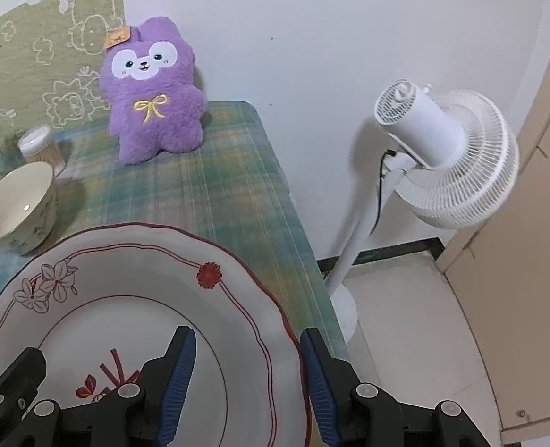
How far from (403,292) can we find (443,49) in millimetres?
893

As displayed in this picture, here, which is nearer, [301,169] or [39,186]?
[39,186]

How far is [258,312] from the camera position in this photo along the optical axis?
0.116 meters

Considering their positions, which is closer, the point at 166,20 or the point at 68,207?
the point at 68,207

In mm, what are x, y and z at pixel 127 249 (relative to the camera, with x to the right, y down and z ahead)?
(-74, 12, 133)

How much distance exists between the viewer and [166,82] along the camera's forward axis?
0.324m

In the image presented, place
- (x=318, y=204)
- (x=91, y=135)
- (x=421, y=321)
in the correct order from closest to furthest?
(x=91, y=135), (x=318, y=204), (x=421, y=321)

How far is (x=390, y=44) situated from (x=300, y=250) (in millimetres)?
475

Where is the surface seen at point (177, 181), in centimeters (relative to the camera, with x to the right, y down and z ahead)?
(-11.5, -5.2, 33.4)

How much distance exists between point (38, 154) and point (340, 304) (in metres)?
0.951

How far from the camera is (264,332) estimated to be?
11.1 cm

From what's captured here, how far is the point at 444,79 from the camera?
0.543m

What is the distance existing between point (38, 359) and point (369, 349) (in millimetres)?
1010

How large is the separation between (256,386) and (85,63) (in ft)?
1.655

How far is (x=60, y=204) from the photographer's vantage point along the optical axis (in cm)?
30.5

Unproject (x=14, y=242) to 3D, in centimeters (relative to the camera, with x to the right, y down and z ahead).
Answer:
(-25.6, 0.9, 20.2)

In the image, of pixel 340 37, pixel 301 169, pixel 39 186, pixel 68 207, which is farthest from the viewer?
pixel 301 169

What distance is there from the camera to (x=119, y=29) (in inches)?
12.50

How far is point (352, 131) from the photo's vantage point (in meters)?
0.617

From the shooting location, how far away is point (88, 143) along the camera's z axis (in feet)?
1.290

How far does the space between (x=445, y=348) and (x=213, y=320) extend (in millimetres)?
1140

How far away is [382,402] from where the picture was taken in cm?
6.8

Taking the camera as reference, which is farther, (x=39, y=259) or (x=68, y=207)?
(x=68, y=207)
